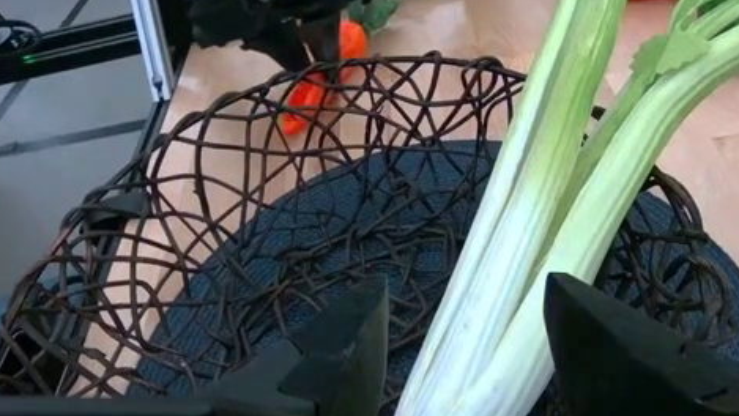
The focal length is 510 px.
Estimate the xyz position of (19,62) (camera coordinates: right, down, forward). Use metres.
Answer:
(-0.412, -0.173, 0.638)

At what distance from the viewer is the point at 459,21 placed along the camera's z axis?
20.42 inches

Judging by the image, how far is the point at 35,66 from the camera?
642 millimetres

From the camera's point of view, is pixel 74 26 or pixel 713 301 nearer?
pixel 713 301

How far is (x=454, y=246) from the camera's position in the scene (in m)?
0.331

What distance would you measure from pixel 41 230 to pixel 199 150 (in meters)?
1.692

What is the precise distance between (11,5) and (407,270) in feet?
11.201

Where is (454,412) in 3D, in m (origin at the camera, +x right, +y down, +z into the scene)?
(0.036, 0.086, 0.213)

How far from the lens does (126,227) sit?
432mm

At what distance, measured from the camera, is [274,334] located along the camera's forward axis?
1.064ft

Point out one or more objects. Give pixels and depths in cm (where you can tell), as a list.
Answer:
- basket floor (391,259): 34.0 cm
- pepper (301,96)

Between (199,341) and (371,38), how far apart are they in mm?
351

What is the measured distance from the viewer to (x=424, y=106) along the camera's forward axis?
0.311 meters

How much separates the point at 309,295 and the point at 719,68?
0.253m

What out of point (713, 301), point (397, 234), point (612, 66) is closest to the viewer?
point (713, 301)

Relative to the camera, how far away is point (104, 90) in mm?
2233

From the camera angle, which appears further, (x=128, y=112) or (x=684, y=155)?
(x=128, y=112)

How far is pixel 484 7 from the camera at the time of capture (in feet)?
1.725
